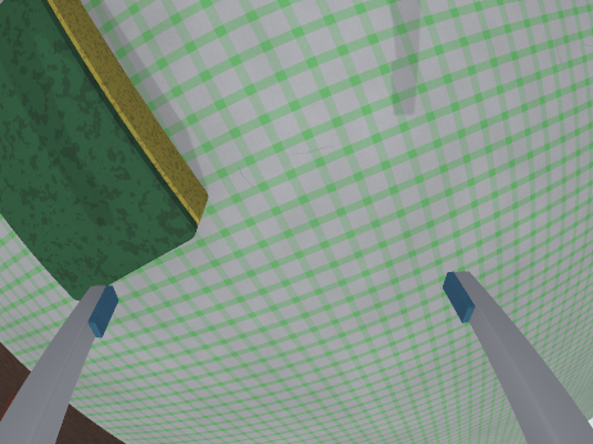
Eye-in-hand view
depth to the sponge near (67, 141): 8.9 cm.
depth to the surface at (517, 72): 11.7 cm.
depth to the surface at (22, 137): 8.6 cm.
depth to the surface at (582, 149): 13.6 cm.
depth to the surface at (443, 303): 17.8 cm.
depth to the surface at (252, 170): 13.2 cm.
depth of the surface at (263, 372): 19.5 cm.
